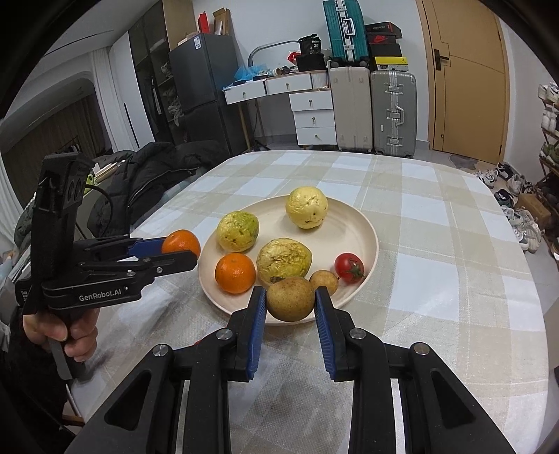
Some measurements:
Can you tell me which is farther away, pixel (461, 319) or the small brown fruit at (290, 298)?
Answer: That would be pixel (461, 319).
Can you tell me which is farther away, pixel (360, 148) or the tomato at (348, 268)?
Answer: That would be pixel (360, 148).
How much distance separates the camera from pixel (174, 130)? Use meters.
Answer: Pixel (174, 130) sits about 2.769 m away.
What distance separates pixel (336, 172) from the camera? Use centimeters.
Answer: That's 42.9 cm.
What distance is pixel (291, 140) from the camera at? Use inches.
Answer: 118.6 in.
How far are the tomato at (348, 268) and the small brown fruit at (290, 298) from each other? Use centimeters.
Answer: About 9.7 cm.
